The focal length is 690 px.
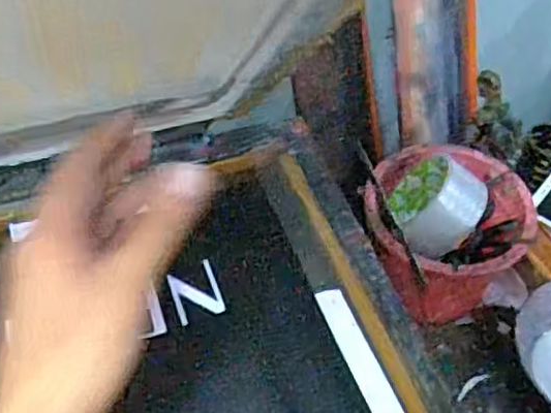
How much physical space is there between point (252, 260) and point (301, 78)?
220 millimetres

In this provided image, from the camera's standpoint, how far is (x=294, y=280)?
0.534 m

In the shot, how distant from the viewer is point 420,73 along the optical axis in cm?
72.9

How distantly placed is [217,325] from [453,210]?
0.234 m

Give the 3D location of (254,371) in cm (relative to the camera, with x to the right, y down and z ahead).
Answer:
(-1.5, 11.6, 48.9)

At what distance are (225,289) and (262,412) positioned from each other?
0.098 metres

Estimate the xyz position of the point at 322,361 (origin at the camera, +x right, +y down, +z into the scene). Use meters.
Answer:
(0.033, 0.112, 0.498)

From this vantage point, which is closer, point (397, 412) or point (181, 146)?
point (397, 412)

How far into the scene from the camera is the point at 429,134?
74.8 cm

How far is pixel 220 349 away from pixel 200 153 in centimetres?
19.2

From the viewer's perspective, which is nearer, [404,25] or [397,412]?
[397,412]

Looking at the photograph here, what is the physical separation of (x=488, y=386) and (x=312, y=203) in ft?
0.799

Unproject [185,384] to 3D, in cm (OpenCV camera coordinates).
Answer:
(-6.1, 12.2, 47.4)

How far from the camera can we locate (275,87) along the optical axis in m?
0.686

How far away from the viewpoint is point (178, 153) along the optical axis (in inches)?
24.14

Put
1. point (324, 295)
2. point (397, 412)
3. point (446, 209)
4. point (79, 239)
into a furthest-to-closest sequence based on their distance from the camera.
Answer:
1. point (446, 209)
2. point (324, 295)
3. point (397, 412)
4. point (79, 239)

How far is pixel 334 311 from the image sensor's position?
52.3 centimetres

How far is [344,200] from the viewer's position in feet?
1.936

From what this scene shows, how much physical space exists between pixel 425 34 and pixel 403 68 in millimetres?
43

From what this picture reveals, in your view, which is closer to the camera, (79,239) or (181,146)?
(79,239)

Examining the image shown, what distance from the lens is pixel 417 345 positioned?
504mm

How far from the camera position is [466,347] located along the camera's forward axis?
2.182 feet

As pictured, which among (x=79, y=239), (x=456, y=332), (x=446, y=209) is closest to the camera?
(x=79, y=239)
